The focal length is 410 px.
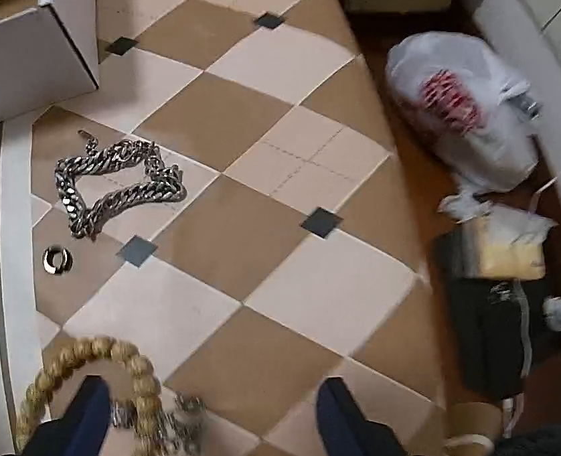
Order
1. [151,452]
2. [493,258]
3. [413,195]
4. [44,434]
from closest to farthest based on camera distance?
[44,434]
[151,452]
[493,258]
[413,195]

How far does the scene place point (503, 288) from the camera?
603mm

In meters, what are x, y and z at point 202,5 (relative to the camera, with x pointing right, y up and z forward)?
(-0.040, 0.132, 0.214)

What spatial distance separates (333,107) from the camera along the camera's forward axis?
20.0 cm

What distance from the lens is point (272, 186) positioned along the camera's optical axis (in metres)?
0.187

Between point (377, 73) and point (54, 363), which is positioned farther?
point (377, 73)

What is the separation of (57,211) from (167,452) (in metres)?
0.124

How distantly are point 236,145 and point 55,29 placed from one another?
0.325 ft

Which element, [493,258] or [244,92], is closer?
[244,92]

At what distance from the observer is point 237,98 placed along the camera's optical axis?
0.649 ft

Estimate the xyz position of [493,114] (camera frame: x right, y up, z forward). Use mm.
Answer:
(312, 169, 528)

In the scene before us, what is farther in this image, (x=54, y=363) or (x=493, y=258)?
(x=493, y=258)

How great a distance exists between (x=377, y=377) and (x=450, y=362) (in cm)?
52.8

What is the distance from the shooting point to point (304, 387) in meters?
0.166

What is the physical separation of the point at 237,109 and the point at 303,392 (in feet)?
0.441

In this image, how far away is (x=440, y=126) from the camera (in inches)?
22.74

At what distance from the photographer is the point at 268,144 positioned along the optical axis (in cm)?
19.2

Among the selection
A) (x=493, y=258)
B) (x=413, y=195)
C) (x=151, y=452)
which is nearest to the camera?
(x=151, y=452)

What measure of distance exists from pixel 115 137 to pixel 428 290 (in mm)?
166

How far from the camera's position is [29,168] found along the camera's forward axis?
18.2 centimetres

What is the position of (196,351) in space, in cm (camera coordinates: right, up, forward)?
(-3.5, -5.2, 16.7)

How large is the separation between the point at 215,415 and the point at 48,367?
8.0 centimetres

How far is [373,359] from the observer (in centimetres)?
17.1
